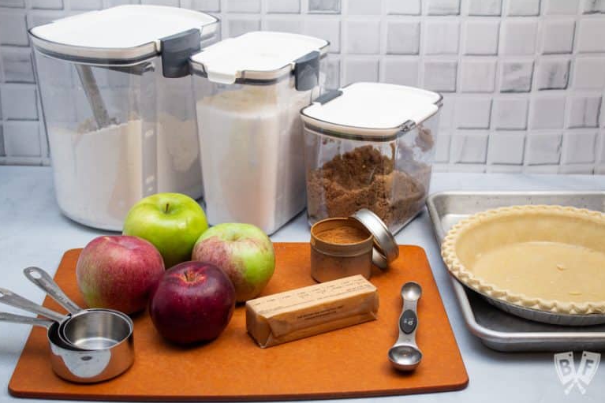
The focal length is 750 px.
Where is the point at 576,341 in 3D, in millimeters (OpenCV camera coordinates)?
(298, 153, 811)

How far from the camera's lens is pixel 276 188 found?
108cm

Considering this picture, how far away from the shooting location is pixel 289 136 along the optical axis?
108 centimetres

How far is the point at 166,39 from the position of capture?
40.0 inches

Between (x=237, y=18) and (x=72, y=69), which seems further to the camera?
(x=237, y=18)

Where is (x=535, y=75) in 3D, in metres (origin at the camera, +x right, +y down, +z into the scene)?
(0.39, -0.21, 1.26)

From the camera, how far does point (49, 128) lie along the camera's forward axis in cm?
108

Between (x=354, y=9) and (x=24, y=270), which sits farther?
(x=354, y=9)

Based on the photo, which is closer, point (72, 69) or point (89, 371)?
point (89, 371)

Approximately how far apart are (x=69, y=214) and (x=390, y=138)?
49 cm

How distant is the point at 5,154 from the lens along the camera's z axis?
1.34 metres

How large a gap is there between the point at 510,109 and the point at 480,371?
605 mm

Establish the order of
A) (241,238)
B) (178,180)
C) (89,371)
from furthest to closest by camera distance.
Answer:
1. (178,180)
2. (241,238)
3. (89,371)

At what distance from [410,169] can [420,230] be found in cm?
10

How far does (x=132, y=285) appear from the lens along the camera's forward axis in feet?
2.85

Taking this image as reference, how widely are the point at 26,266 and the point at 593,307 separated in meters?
0.73

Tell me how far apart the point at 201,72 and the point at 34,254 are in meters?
0.35

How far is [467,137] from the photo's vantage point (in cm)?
131

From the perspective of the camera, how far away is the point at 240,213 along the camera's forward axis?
1079 millimetres

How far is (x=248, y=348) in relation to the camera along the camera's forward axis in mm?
836

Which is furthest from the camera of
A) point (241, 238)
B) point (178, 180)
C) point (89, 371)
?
point (178, 180)

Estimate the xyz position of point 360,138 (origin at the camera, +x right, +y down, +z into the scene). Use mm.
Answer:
(78, -85, 1008)

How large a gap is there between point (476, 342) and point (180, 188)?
1.74 ft
